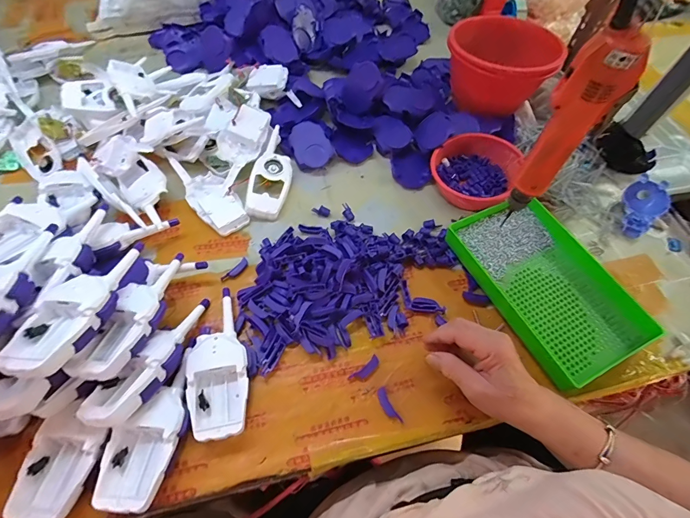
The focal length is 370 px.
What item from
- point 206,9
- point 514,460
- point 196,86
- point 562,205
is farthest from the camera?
point 206,9

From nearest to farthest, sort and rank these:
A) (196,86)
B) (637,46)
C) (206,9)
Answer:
1. (637,46)
2. (196,86)
3. (206,9)

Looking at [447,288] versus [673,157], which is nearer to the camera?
[447,288]

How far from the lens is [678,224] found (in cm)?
54.7

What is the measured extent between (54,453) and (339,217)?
424 mm

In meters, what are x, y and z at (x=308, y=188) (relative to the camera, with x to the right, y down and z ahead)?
(-0.057, -0.112, 0.583)

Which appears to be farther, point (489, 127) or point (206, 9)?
point (206, 9)

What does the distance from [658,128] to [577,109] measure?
0.628 meters

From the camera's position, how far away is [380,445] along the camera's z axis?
387 millimetres

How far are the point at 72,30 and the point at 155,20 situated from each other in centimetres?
17.6

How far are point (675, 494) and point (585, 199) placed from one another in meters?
0.400

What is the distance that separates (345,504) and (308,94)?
1.918 ft

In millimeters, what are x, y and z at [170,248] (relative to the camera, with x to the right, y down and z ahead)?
(-246, -15, 518)

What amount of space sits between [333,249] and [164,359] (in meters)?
0.229

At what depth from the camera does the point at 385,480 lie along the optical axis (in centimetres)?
40.6

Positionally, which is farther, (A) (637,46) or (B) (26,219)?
(B) (26,219)

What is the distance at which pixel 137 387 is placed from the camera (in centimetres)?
36.0

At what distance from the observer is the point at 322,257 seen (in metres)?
0.473

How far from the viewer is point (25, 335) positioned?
1.118 ft

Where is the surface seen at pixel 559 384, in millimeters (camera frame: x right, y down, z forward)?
(246, 144, 420)

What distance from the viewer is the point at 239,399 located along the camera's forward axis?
0.392m

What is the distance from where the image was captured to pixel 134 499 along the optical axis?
332 mm

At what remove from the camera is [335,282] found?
46.3 cm
